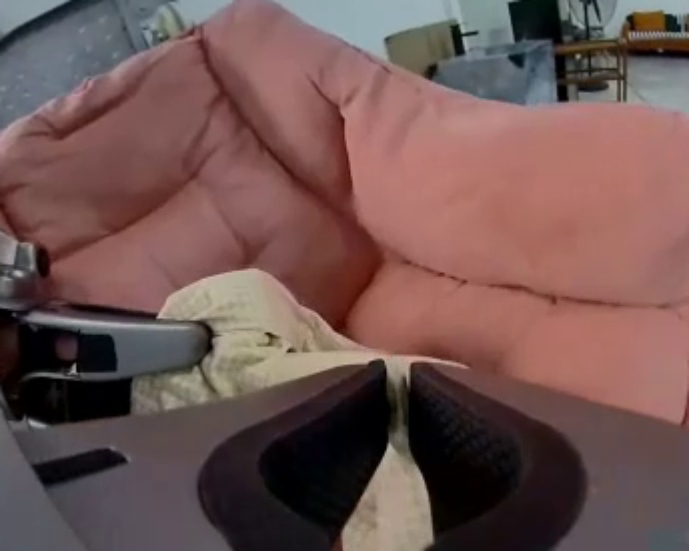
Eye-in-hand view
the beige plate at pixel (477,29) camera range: Not in frame
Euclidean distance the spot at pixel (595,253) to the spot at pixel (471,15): 100.5 inches
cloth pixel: (243,317)
